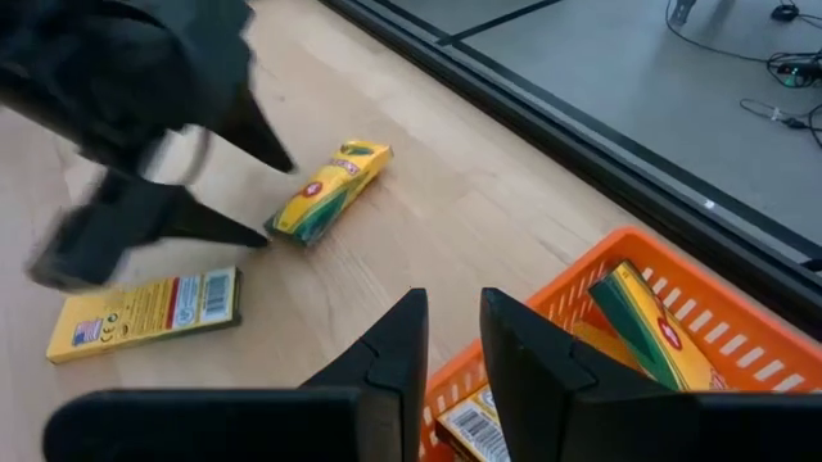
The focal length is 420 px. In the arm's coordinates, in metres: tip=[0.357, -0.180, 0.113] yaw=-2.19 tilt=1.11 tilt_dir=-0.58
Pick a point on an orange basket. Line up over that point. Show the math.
Orange basket: pixel (766, 358)
Where the gripper would land: (451, 398)
Offset right in the image ≈ 0.127 m
Offset up in the image ≈ 0.015 m
Image right, in the arm's axes = (cos(yaw), sin(yaw)) = (cos(-2.19), sin(-2.19)) = (-0.580, -0.814)
Image up, in the arm's axes = (-sin(yaw), cos(yaw)) = (0.814, -0.580)
Move = offset right × image right + offset up × image up = 0.127 × (-0.580, -0.814) + 0.015 × (0.814, -0.580) = (-0.061, -0.112) m
New position = tip + move = (0.357, -0.180) + (-0.061, -0.112) = (0.296, -0.292) m
Distance to move = √((-0.061)² + (-0.112)²) = 0.128 m
Lined up before the move (within 0.02 m)? 0.128 ≥ 0.02, so no
